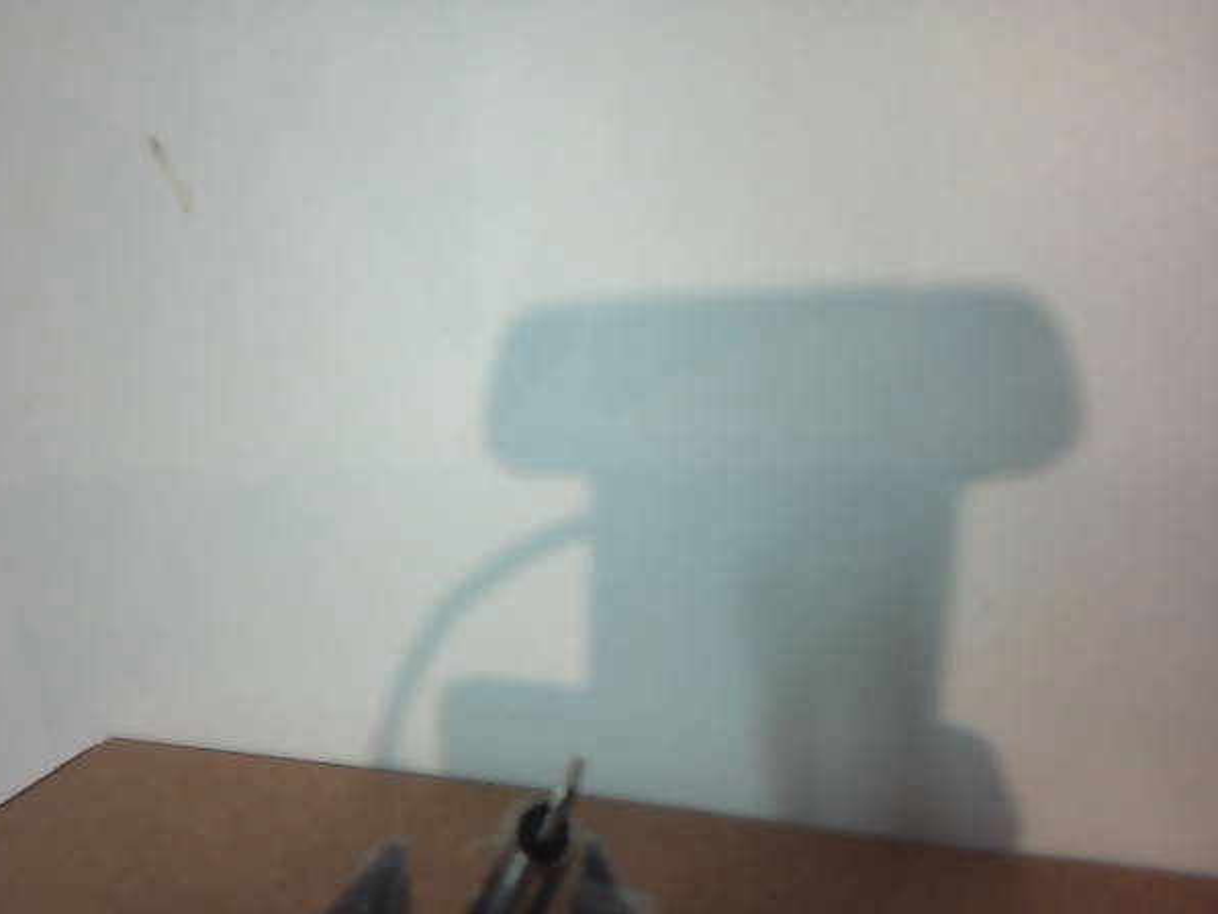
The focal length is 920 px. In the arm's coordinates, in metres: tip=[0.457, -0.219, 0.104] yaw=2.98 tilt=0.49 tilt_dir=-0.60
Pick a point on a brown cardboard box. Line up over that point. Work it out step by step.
Brown cardboard box: pixel (158, 859)
Spot straight below the gripper: (701, 622)
Error right in the image ≈ -0.080 m
Error up in the image ≈ -0.044 m
Image right, in the arm's axes = (cos(yaw), sin(yaw)) = (cos(2.98), sin(2.98)) = (-0.987, 0.161)
Image up, in the arm's axes = (-sin(yaw), cos(yaw)) = (-0.161, -0.987)
Move = error right × image right + error up × image up = -0.080 × (-0.987, 0.161) + (-0.044) × (-0.161, -0.987) = (0.086, 0.031) m
Goal = tip + move = (0.457, -0.219) + (0.086, 0.031) = (0.543, -0.188) m
Length of the move = √(0.086² + 0.031²) = 0.091 m
Lined up to begin with (within 0.02 m)? 0.091 ≥ 0.02, so no
